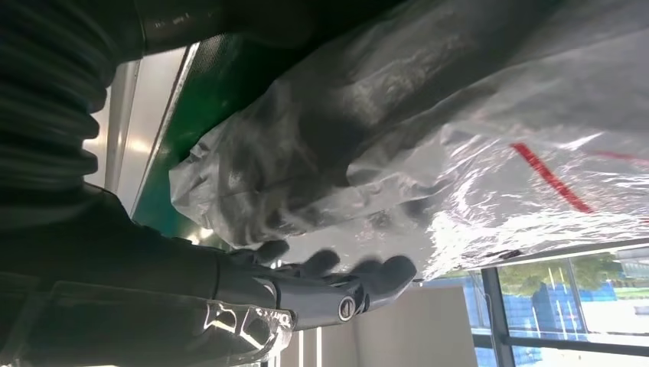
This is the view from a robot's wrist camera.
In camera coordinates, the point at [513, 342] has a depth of 2.32 m.
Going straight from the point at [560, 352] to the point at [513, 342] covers 0.29 m.
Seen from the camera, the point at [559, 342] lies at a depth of 2.10 m.
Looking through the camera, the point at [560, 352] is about 2.09 m away.
